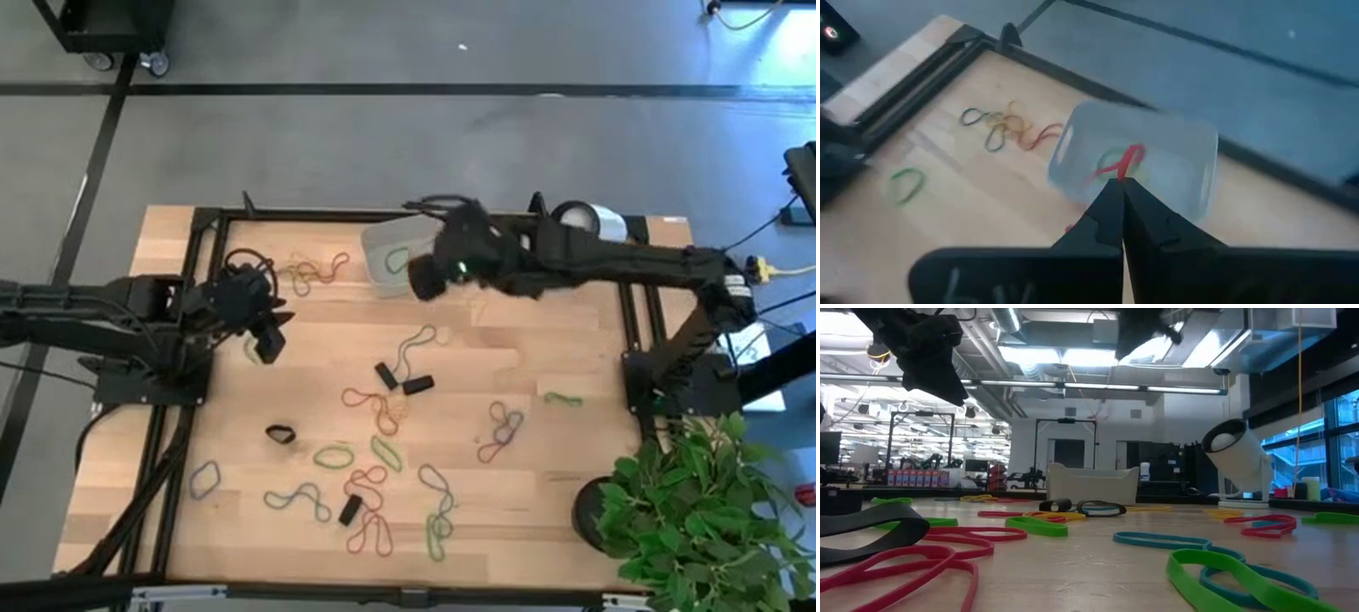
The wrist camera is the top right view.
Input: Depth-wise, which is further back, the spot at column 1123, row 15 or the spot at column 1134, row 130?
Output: spot at column 1123, row 15
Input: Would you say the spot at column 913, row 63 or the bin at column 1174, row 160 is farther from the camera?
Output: spot at column 913, row 63
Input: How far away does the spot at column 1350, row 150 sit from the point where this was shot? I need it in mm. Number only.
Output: 1272
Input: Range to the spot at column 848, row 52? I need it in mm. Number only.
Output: 1794
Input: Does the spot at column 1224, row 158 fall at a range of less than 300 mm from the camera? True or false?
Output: false
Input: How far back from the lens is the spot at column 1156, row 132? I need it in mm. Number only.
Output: 397
